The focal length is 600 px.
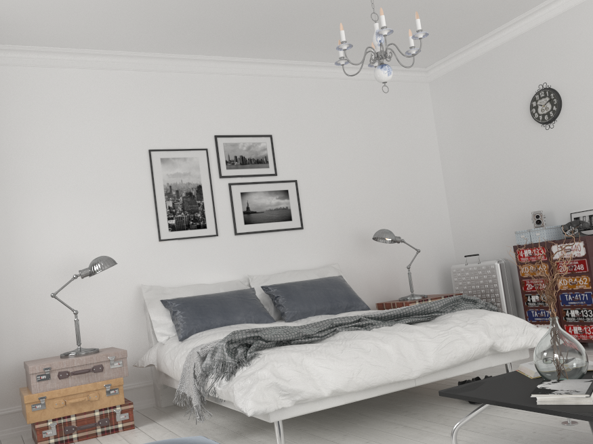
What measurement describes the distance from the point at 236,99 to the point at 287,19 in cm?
100

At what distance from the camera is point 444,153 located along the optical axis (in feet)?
22.1

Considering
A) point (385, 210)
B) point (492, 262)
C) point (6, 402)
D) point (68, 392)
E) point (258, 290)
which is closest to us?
point (68, 392)

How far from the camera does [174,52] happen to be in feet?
17.5

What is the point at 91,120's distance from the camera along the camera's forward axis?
503cm

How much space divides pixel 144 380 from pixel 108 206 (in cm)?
148

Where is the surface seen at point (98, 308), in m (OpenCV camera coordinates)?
(-1.61, 0.71, 4.84)

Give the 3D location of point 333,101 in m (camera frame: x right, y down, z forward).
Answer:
(0.38, -1.24, 6.23)

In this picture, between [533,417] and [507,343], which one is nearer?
[533,417]

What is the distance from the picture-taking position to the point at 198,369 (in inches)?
139

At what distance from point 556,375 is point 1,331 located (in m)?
3.87

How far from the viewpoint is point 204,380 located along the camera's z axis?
3492 mm

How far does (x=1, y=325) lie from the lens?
449 cm

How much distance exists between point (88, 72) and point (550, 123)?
4.11m

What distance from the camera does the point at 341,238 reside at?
19.8 ft

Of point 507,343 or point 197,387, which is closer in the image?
point 197,387

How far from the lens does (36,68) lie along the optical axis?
16.0 feet

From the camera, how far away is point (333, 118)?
6.20 meters

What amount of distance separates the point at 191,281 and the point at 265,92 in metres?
1.99

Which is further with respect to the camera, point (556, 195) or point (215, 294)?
point (556, 195)

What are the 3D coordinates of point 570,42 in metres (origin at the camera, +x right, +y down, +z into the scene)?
(2.37, -1.56, 5.31)

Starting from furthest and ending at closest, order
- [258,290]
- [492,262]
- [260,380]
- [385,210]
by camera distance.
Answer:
[385,210] → [492,262] → [258,290] → [260,380]

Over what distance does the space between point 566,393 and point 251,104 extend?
419 cm
